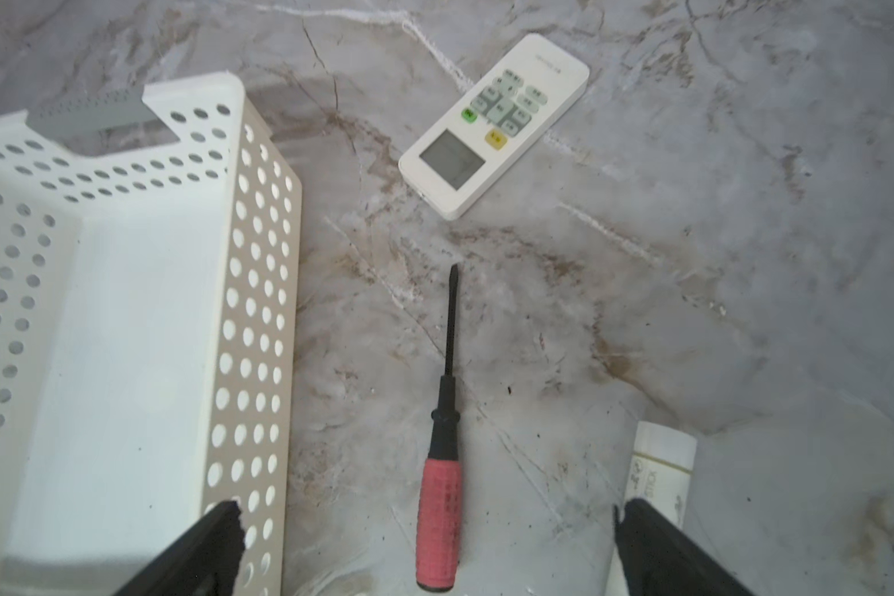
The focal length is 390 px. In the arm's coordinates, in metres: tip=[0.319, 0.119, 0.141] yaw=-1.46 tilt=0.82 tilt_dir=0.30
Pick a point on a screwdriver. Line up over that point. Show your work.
Screwdriver: at (442, 479)
Going straight down, the gripper lands at: (473, 477)
Error right in the picture ≈ -0.014 m
Error up in the picture ≈ 0.000 m
Picture right, in the arm's axes = (cos(yaw), sin(yaw)) = (cos(-1.46), sin(-1.46)) = (0.111, -0.994)
Picture up, in the arm's axes = (-sin(yaw), cos(yaw)) = (0.994, 0.111)
Move = error right × picture right + error up × picture up = -0.014 × (0.111, -0.994) + 0.000 × (0.994, 0.111) = (-0.002, 0.014) m
Target = tip + move = (0.319, 0.119) + (-0.002, 0.014) = (0.317, 0.133) m
Distance to move = √((-0.002)² + 0.014²) = 0.014 m
Lined up before the move (within 0.02 m)? 0.014 < 0.02, so yes
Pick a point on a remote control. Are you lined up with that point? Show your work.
Remote control: at (530, 87)
Going straight down, the gripper lands at: (473, 477)
Error right in the picture ≈ 0.048 m
Error up in the picture ≈ 0.219 m
Picture right, in the arm's axes = (cos(yaw), sin(yaw)) = (cos(-1.46), sin(-1.46)) = (0.111, -0.994)
Picture up, in the arm's axes = (-sin(yaw), cos(yaw)) = (0.994, 0.111)
Move = error right × picture right + error up × picture up = 0.048 × (0.111, -0.994) + 0.219 × (0.994, 0.111) = (0.223, -0.023) m
Target = tip + move = (0.319, 0.119) + (0.223, -0.023) = (0.542, 0.096) m
Distance to move = √(0.223² + (-0.023)²) = 0.224 m
Lined up (within 0.02 m)? 0.224 ≥ 0.02, so no
